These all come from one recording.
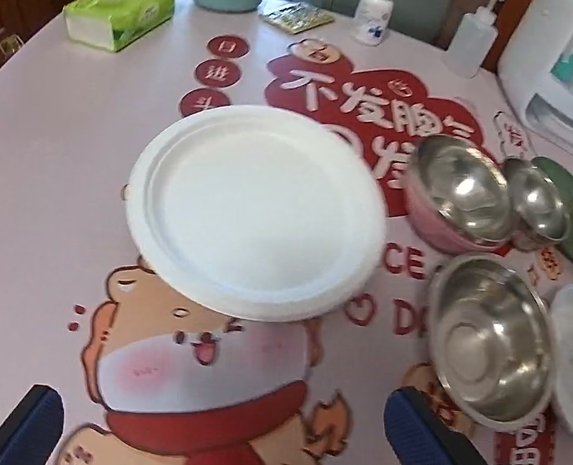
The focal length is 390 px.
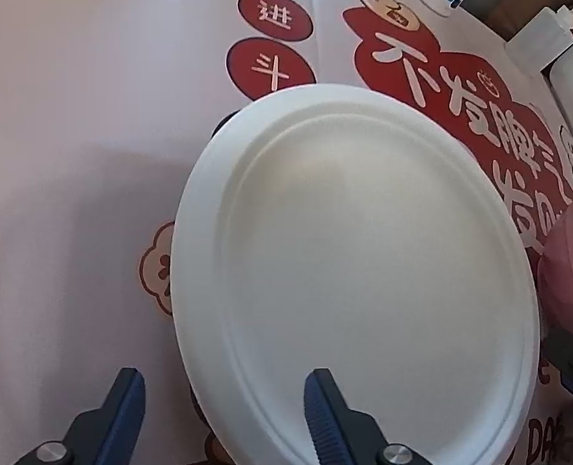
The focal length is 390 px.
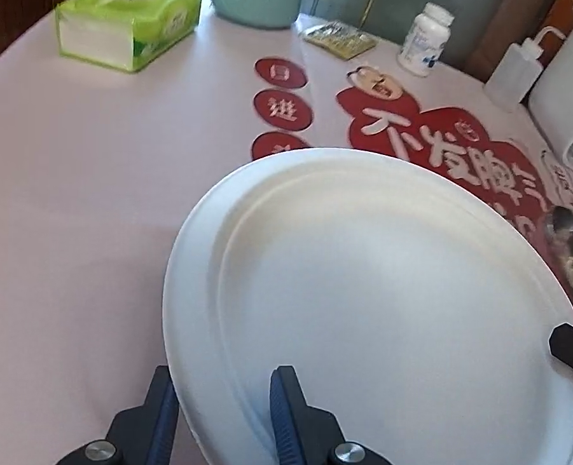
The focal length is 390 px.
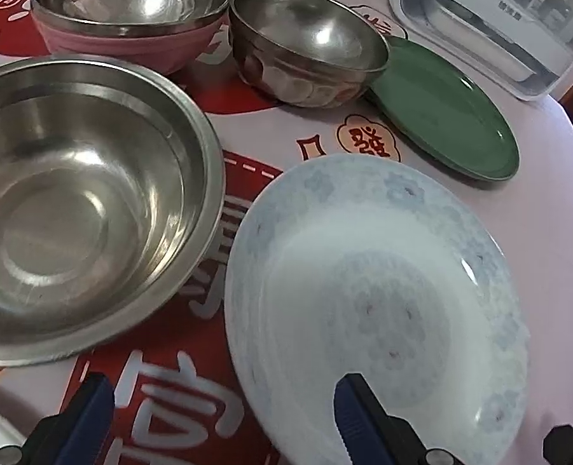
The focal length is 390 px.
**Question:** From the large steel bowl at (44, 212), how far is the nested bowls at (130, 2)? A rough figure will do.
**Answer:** 154mm

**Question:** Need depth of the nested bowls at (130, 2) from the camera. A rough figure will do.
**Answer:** 214mm

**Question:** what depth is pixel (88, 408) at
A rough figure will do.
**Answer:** 82mm

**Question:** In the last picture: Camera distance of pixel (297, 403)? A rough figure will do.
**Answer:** 156mm

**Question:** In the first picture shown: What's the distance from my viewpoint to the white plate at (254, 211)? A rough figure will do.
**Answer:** 346mm

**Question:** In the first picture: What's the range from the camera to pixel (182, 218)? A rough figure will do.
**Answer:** 327mm

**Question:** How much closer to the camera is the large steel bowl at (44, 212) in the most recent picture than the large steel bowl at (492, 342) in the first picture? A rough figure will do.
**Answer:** 163mm

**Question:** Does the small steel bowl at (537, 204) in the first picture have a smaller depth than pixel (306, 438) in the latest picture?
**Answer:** No

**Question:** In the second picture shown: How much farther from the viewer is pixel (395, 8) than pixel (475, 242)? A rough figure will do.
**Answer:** 119mm

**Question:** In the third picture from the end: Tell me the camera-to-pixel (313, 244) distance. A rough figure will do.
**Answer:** 177mm

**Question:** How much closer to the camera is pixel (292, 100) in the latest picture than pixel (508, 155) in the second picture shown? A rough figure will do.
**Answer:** 73mm

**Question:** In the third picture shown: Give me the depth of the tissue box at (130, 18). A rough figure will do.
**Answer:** 290mm

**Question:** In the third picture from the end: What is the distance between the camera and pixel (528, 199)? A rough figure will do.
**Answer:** 300mm

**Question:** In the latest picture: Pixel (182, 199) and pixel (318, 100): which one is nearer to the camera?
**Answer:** Pixel (182, 199)

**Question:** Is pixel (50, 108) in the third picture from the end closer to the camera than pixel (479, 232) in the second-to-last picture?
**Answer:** Yes

